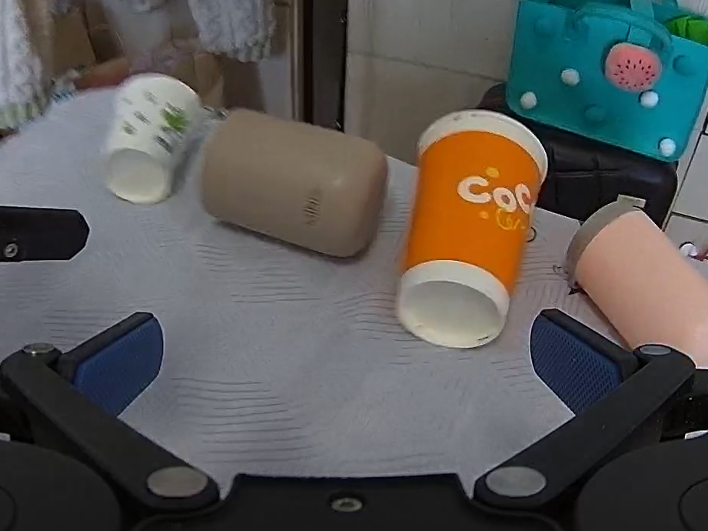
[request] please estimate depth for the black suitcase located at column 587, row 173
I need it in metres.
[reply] 0.791 m.
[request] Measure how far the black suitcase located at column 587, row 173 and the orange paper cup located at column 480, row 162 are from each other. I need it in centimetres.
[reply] 54.1 cm.
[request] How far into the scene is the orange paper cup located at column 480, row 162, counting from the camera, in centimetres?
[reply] 32.9 cm.
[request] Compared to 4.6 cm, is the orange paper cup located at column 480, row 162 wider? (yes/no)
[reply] Yes.
